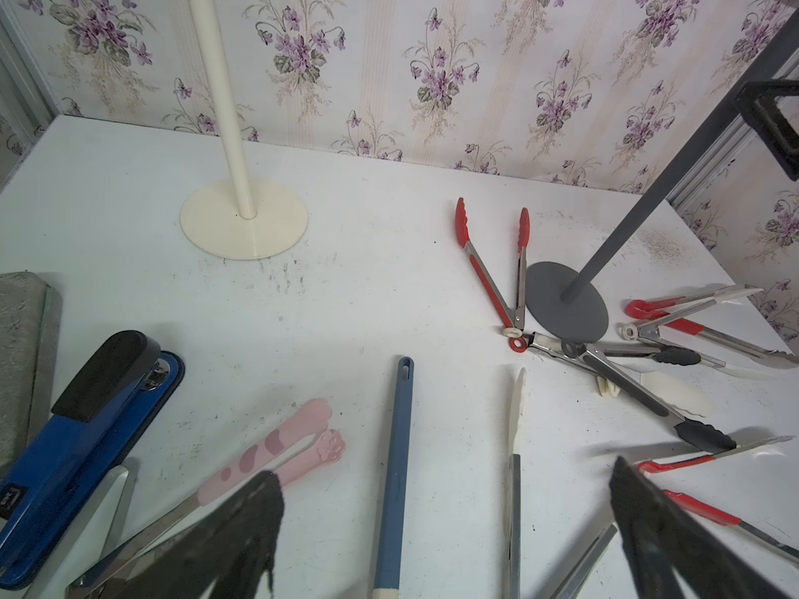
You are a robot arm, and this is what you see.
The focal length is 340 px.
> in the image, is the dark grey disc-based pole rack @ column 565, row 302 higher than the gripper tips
yes
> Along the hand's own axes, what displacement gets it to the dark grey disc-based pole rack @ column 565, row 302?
right by 17.2 cm, then down by 14.3 cm, then forward by 37.1 cm
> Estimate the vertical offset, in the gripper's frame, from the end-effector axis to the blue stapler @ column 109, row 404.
down by 8.4 cm
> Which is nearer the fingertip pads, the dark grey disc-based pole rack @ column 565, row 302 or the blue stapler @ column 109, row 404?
blue stapler
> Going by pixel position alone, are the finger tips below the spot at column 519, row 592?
no
